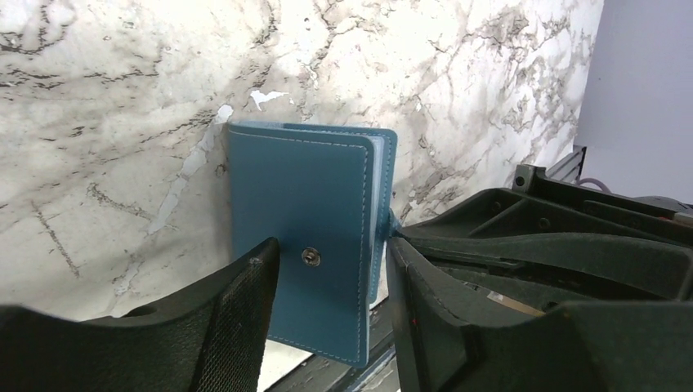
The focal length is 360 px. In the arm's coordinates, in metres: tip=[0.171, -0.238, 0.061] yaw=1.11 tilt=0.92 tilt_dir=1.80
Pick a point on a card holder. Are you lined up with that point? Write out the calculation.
Card holder: pixel (311, 171)
Spot straight below the gripper: (332, 244)
Error right in the picture ≈ -0.007 m
Error up in the picture ≈ 0.032 m
Picture right, in the arm's axes = (cos(yaw), sin(yaw)) = (cos(1.11), sin(1.11)) = (0.445, 0.896)
Picture up, in the arm's axes = (-sin(yaw), cos(yaw)) = (-0.896, 0.445)
Move = error right × picture right + error up × picture up = -0.007 × (0.445, 0.896) + 0.032 × (-0.896, 0.445) = (-0.032, 0.008) m
New position = tip + move = (0.171, -0.238) + (-0.032, 0.008) = (0.139, -0.230) m
Length of the move = √((-0.032)² + 0.008²) = 0.033 m
Lined up (within 0.02 m)? 0.033 ≥ 0.02, so no
